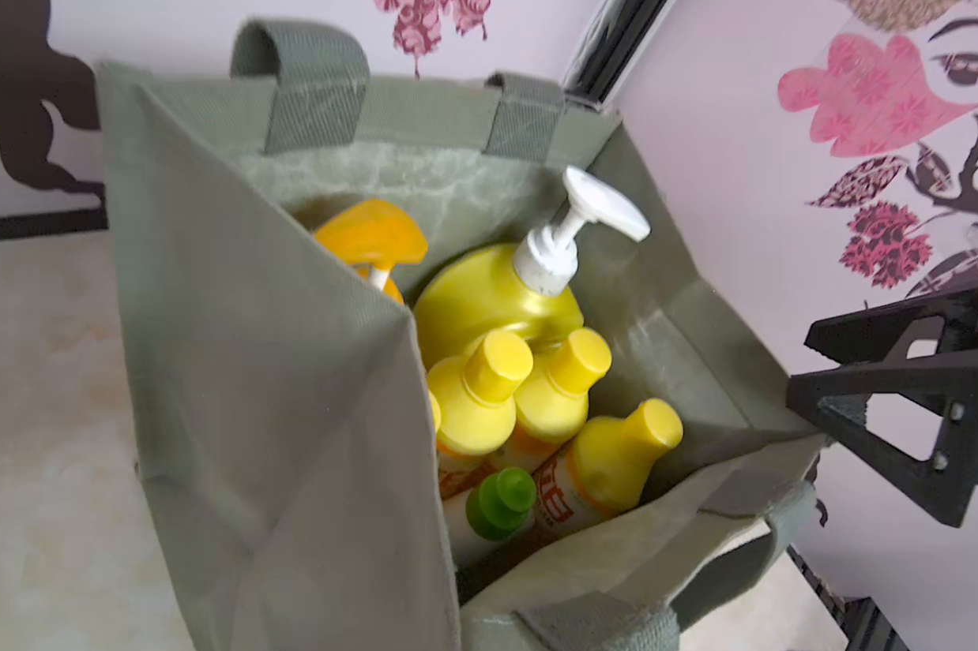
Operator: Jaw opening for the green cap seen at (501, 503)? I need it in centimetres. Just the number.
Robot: 4.1
